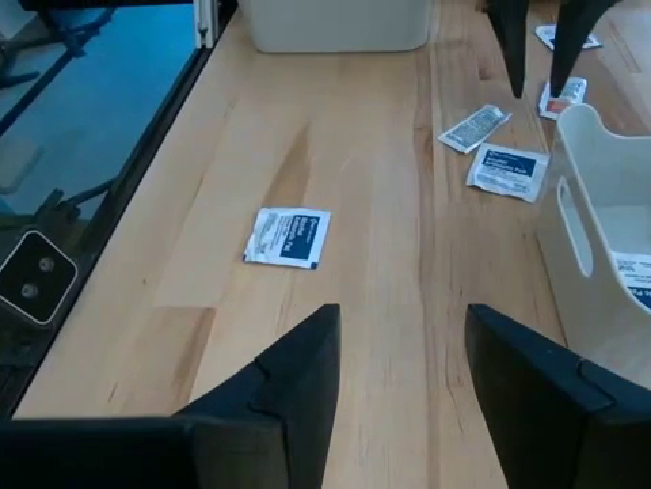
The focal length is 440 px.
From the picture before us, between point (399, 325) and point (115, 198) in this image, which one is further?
point (115, 198)

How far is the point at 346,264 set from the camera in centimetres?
28.1

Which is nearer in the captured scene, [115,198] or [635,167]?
[635,167]

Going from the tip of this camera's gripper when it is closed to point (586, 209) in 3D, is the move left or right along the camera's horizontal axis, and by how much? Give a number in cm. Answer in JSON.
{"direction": "right", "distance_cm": 9.4}

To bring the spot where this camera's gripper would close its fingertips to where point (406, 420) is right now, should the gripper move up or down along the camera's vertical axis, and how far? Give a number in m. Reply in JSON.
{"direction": "down", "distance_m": 0.069}

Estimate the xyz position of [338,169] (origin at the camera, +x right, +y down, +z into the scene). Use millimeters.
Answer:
(11, -58, 337)

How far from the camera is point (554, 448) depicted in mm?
63

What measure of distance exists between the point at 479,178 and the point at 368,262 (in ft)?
0.35

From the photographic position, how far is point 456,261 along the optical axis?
0.886 ft

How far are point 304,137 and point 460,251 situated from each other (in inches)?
6.55

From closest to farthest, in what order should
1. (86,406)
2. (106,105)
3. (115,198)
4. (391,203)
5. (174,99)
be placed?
(86,406), (391,203), (115,198), (174,99), (106,105)

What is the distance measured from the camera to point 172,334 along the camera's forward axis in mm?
267

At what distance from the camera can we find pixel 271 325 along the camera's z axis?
26.1cm

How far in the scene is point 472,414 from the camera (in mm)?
213

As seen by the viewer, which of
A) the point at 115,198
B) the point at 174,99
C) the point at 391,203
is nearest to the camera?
the point at 391,203

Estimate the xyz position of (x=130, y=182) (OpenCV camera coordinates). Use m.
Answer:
(-0.151, -0.048, 0.358)

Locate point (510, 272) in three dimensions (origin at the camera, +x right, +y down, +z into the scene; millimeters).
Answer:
(113, 17, 259)

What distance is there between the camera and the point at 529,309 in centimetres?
24.3

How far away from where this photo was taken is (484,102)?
1.199 feet

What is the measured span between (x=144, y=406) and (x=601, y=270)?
23.4 centimetres

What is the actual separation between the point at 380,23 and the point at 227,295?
296 millimetres

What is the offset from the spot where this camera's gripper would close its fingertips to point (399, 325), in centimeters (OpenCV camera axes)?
(2.2, 2.8, 14.1)

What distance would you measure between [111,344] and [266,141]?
0.624ft

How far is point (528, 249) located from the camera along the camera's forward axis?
0.879ft

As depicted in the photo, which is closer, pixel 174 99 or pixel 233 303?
pixel 233 303

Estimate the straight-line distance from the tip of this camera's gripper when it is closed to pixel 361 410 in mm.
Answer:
133

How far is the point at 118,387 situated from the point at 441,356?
0.18 metres
